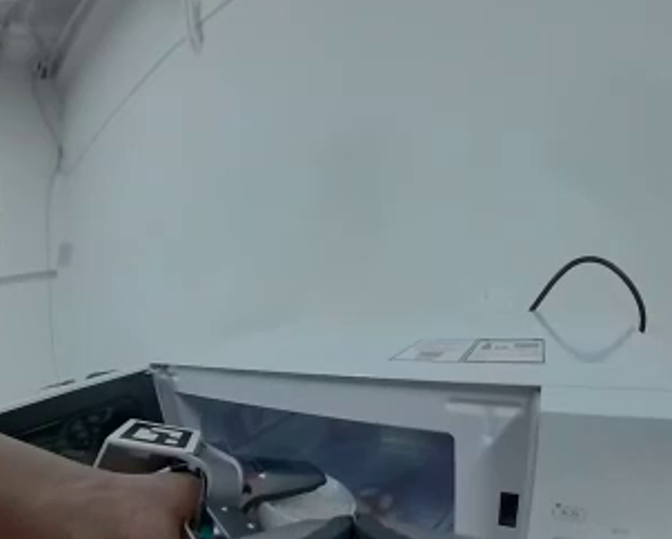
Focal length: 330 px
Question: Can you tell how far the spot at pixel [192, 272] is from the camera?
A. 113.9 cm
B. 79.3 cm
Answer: A

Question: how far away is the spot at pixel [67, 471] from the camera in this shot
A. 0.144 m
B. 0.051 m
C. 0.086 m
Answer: A

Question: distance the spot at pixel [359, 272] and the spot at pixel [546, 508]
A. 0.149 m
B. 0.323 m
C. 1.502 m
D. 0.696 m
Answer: D

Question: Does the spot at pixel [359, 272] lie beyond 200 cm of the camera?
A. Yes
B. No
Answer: B

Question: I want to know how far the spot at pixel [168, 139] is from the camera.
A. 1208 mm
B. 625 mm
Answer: A

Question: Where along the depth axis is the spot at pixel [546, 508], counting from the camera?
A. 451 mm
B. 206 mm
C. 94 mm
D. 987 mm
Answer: C

